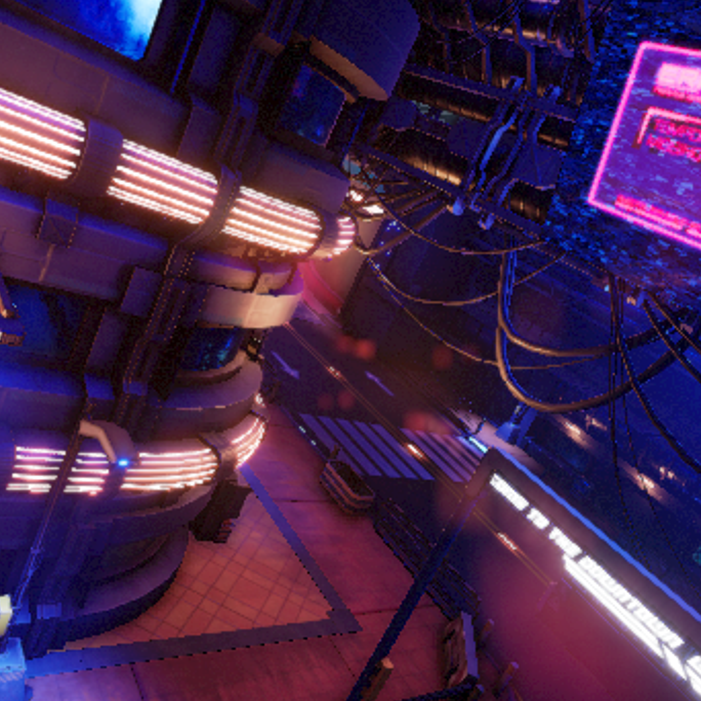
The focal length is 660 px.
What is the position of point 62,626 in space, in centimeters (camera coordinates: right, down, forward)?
(-535, 519, 1237)

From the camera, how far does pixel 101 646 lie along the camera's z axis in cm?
1301

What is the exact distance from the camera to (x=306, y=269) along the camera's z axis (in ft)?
186

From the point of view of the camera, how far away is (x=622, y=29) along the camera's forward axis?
1059 cm

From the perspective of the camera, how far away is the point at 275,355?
1371 inches

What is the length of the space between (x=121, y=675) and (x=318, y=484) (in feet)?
36.7

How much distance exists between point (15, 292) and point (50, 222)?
5.30 feet

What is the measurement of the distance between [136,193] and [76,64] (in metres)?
1.66

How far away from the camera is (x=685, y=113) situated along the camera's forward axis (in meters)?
9.78

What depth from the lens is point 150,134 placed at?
30.7 ft

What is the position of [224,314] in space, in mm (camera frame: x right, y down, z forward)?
(-2102, -582, 11327)

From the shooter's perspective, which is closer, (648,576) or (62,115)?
(62,115)

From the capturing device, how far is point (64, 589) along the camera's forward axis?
39.4 feet

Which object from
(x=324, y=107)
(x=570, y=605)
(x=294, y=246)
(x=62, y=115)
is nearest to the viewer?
(x=62, y=115)

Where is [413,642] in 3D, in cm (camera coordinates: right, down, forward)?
(172, 787, 1719)

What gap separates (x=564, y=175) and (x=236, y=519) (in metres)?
13.0

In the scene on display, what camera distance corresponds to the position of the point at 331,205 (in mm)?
12262

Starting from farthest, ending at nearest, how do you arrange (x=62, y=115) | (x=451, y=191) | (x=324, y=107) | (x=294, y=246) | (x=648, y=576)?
(x=451, y=191)
(x=324, y=107)
(x=294, y=246)
(x=648, y=576)
(x=62, y=115)

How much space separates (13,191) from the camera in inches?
353

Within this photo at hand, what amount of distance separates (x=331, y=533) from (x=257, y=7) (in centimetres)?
1542

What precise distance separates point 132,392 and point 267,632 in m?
7.67

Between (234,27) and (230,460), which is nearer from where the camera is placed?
(234,27)

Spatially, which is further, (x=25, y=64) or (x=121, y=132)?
(x=121, y=132)
